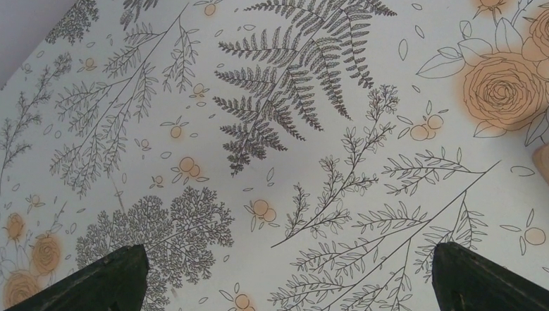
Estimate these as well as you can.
- Is the gap between the camera and the spot at (x=38, y=38) smaller than 10cm? (yes/no)
- No.
- Say how far the spot at (x=38, y=38) is from the spot at (x=128, y=133).
- About 12.7cm.
- In this picture, how far from the camera is the spot at (x=519, y=151)?
- About 15.7cm.
- Is the spot at (x=364, y=182) farther from the camera than the spot at (x=128, y=133), or is it the other way around?
- The spot at (x=128, y=133).
- 10cm: is the spot at (x=299, y=19) farther than that from the camera? (yes/no)
- Yes.
- Estimate the camera's range to the spot at (x=275, y=283).
- About 19.1cm.
- how far the spot at (x=299, y=19) from the spot at (x=519, y=151)
- About 14.7cm.
